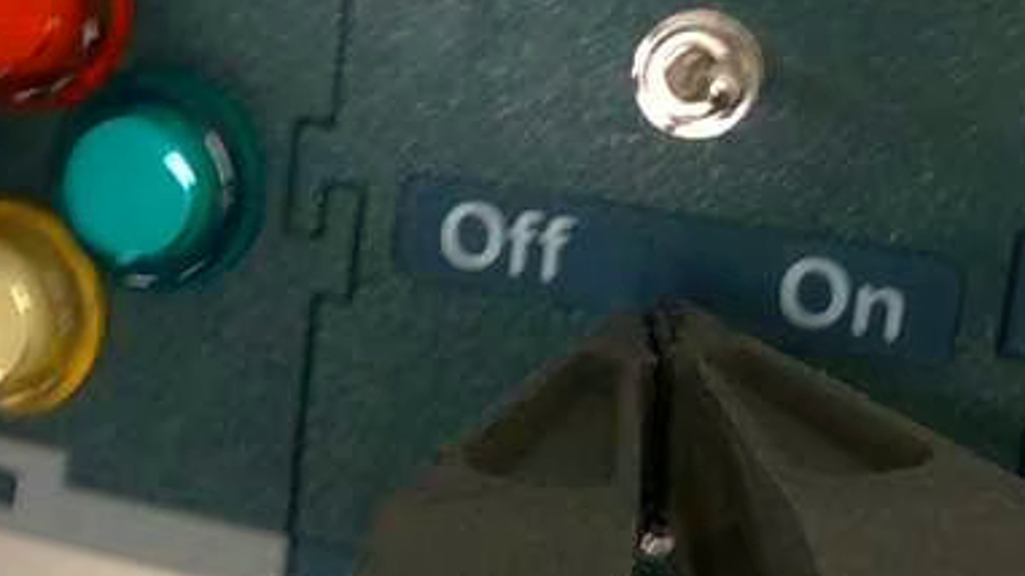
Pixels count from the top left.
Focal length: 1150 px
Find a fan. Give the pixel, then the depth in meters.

I can't spot any fan.

From this vantage point, how far off is the top switch at x=700, y=74? Round it.

roughly 0.15 meters

